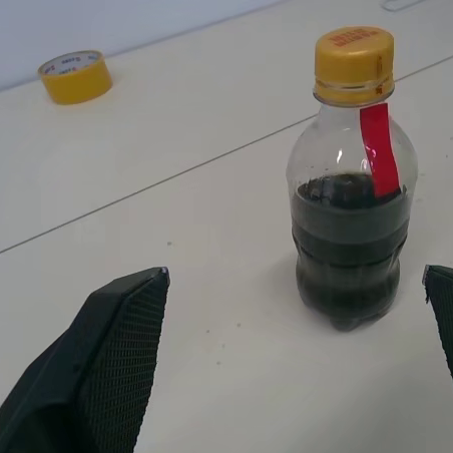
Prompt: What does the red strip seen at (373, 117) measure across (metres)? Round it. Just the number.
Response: 0.01

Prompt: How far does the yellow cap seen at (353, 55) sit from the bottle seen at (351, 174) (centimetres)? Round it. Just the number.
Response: 5

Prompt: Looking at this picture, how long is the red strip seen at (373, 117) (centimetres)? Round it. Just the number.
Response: 4

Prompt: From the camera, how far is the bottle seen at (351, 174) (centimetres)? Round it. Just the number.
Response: 16

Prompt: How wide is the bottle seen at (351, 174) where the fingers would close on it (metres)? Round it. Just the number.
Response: 0.06

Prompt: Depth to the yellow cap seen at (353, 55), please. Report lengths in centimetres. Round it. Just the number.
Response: 13

